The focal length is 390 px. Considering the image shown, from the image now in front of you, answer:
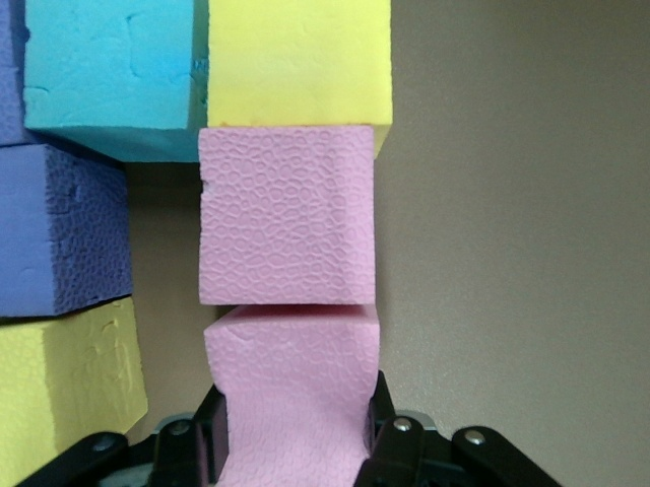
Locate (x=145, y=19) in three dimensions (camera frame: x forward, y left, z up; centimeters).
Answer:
(13.5, 6.3, 7.8)

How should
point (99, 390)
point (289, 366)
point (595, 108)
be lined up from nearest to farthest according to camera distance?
1. point (289, 366)
2. point (99, 390)
3. point (595, 108)

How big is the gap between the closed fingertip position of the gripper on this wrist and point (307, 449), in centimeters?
3.0

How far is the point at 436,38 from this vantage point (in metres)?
0.193

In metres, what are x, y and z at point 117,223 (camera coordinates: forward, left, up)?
(0.182, 0.098, 0.010)

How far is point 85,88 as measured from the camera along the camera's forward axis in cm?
13.5

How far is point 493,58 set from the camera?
192mm

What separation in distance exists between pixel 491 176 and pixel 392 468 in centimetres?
15.0

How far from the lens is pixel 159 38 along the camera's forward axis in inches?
5.32

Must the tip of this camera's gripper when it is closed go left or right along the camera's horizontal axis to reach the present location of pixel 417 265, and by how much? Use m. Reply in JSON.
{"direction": "right", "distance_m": 0.056}

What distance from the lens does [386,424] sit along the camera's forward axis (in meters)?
0.116

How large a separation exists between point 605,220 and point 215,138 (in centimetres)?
18.8

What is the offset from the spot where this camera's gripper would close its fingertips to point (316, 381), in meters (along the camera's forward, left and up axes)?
(-0.031, -0.007, 0.013)

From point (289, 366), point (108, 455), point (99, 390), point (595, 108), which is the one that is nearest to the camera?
point (108, 455)

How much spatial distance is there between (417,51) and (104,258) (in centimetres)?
17.6

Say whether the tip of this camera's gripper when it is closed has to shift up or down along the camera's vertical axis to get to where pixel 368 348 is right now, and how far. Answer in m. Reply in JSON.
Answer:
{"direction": "up", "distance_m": 0.025}

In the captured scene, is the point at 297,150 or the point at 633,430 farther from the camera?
the point at 633,430

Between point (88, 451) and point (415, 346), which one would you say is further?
point (415, 346)

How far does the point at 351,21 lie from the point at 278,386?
127 mm

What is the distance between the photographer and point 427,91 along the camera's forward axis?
19.3 centimetres

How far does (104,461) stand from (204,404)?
3.6cm

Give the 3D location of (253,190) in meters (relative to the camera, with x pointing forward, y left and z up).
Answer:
(0.134, 0.025, 0.019)

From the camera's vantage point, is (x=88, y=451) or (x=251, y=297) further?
(x=251, y=297)

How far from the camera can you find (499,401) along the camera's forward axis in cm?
19.5

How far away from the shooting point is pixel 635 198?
0.633 ft

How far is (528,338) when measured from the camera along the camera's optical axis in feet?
0.638

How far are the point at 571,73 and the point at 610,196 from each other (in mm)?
64
